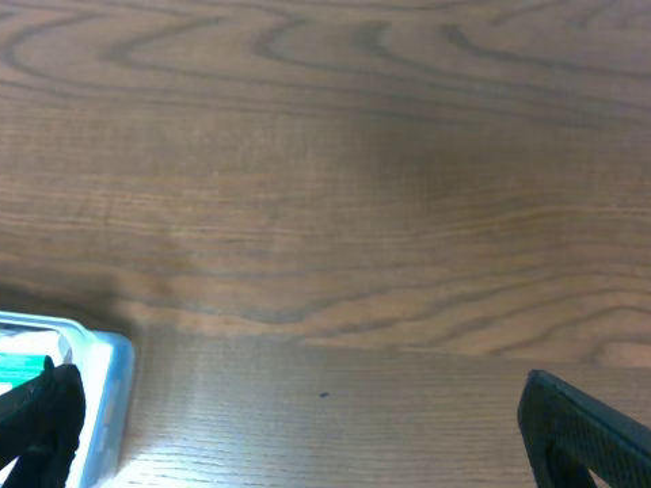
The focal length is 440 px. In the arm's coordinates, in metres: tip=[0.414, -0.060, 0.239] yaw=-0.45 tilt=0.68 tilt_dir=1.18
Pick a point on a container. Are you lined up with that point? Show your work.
Container: pixel (102, 350)
Where the gripper would land if lowered vertically: (318, 368)
Gap right in the picture ≈ -0.154 m
Gap up in the picture ≈ 0.012 m
Picture right, in the arm's axes = (cos(yaw), sin(yaw)) = (cos(-0.45), sin(-0.45)) = (0.900, -0.435)
Picture up, in the arm's axes = (-sin(yaw), cos(yaw)) = (0.435, 0.900)
Move = gap right × picture right + gap up × picture up = -0.154 × (0.900, -0.435) + 0.012 × (0.435, 0.900) = (-0.133, 0.078) m
Target = tip + move = (0.414, -0.060) + (-0.133, 0.078) = (0.281, 0.018) m
Distance to move = √((-0.133)² + 0.078²) = 0.154 m
Lined up (within 0.02 m)? 0.154 ≥ 0.02, so no
